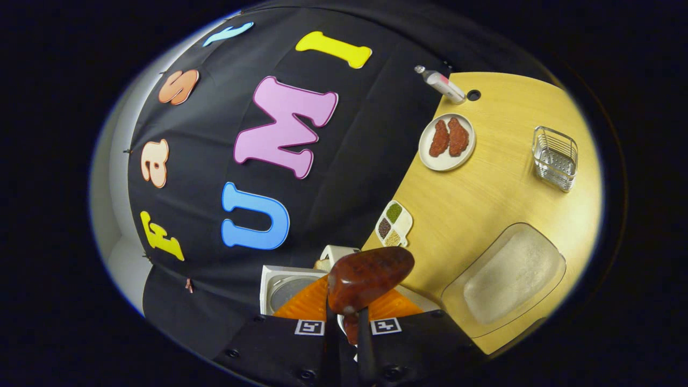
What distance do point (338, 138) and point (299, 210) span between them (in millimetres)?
332

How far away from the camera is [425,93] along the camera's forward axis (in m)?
0.542

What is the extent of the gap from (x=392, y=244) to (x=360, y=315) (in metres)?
0.489

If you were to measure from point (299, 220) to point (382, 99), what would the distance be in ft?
2.026

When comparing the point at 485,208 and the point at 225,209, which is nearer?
the point at 485,208

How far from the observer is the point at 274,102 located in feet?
1.520

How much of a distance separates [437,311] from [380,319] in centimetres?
3.1

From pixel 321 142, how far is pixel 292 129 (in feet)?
0.370

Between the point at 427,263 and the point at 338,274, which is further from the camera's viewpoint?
the point at 427,263

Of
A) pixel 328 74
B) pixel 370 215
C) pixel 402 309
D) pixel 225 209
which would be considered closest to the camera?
pixel 402 309

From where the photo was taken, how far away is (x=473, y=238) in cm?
28.9

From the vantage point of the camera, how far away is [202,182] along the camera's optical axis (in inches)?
19.49

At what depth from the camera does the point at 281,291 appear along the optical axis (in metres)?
0.356

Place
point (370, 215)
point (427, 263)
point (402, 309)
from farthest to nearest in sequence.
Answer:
1. point (370, 215)
2. point (427, 263)
3. point (402, 309)

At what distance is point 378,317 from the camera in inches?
2.73

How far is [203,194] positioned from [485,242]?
896 millimetres

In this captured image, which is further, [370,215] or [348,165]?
[370,215]

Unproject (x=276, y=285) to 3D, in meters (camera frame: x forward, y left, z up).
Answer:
(0.352, 0.172, -0.248)

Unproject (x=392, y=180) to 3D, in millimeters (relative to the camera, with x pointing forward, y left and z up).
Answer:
(676, -193, 77)

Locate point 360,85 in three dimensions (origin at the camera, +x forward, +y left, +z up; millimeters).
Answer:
(494, -58, 460)

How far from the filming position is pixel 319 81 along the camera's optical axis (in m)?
0.464

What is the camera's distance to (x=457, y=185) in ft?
1.210

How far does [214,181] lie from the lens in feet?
1.679
